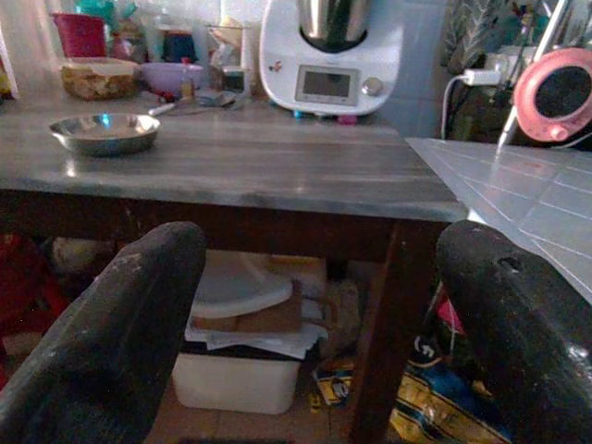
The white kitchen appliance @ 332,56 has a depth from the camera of 28.7 inches.
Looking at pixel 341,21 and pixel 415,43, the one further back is pixel 415,43.
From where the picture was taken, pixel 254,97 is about 34.8 inches away.
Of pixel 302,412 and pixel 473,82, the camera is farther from pixel 302,412.
